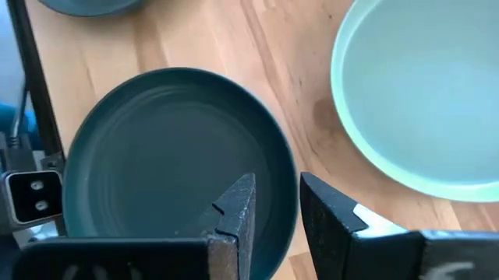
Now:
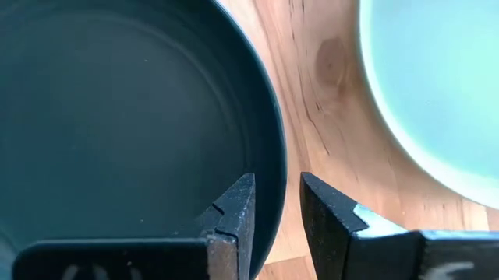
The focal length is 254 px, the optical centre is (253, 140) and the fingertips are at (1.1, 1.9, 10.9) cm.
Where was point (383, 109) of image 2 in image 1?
[355, 139]
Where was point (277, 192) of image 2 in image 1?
[291, 211]
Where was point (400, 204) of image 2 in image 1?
[387, 205]
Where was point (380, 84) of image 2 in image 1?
[355, 124]
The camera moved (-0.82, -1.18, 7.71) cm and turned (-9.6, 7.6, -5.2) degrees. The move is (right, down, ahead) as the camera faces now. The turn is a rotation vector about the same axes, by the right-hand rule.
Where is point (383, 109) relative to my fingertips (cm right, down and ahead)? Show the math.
In image 1: (355, 139)
Lens distortion: small
With the camera's turn undone = (355, 139) rotated by (9.6, -7.6, 5.2) degrees = (320, 105)
Shift in x = 320 − 383 = -63 px
Pixels from centre = 320 − 253 = 67 px
Depth = (focal length × move right − pixels from centre × move ahead) ÷ shift = (254 × (-0.82) − 67 × 7.71) ÷ (-63) = (-208.28 − 516.57) ÷ (-63) = -724.85 ÷ (-63) = 11.5 cm
Right of the camera = (x − centre x) × depth ÷ focal length = (383 − 253) × 11.5 ÷ 254 = 5.9 cm
Down from the camera = (y − centre y) × depth ÷ focal length = (109 − 140) × 11.5 ÷ 254 = -1.4 cm
Offset = (right, down, depth) − fingertips = (5.9, -1.4, 11.5) − (1.1, 1.9, 10.9) = (4.8, -3.3, 0.6) cm
Between the fingers? no
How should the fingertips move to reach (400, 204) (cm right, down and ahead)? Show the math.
In image 1: (387, 205)
Lens distortion: small
With the camera's turn undone = (387, 205) rotated by (9.6, -7.6, 5.2) degrees = (339, 168)
Shift in x = 339 − 400 = -61 px
Pixels from centre = 339 − 253 = 86 px
Depth = (focal length × move right − pixels from centre × move ahead) ÷ shift = (254 × (-0.82) − 86 × 7.71) ÷ (-61) = (-208.28 − 663.06) ÷ (-61) = -871.34 ÷ (-61) = 14.3 cm
Right of the camera = (x − centre x) × depth ÷ focal length = (400 − 253) × 14.3 ÷ 254 = 8.3 cm
Down from the camera = (y − centre y) × depth ÷ focal length = (204 − 140) × 14.3 ÷ 254 = 3.6 cm
Offset = (right, down, depth) − fingertips = (8.3, 3.6, 14.3) − (1.1, 1.9, 10.9) = (7.2, 1.7, 3.4) cm
Between the fingers? no
